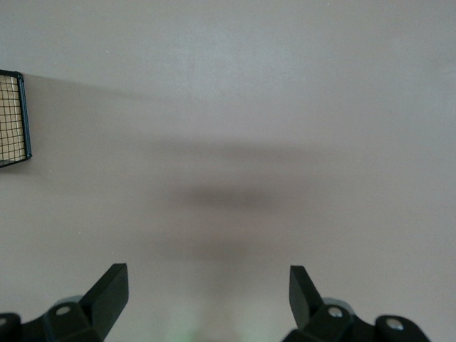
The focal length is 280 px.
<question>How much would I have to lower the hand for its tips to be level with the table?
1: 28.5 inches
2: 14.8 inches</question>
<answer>2</answer>
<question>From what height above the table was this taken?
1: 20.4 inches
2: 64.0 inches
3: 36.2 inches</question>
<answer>1</answer>
